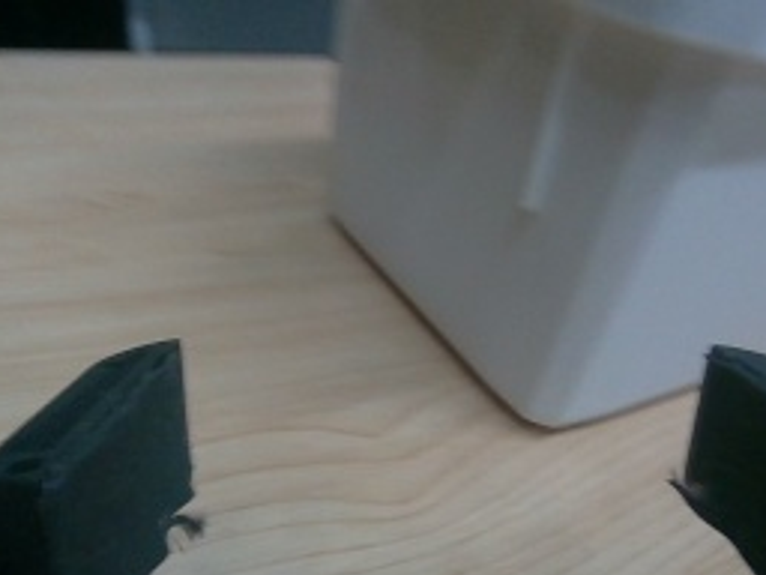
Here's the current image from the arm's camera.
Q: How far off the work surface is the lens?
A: roughly 14.2cm
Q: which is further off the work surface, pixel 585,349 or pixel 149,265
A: pixel 585,349
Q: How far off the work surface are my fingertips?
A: roughly 6.6cm
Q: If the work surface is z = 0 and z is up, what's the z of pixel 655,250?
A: roughly 7.0cm
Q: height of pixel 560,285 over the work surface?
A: roughly 5.4cm
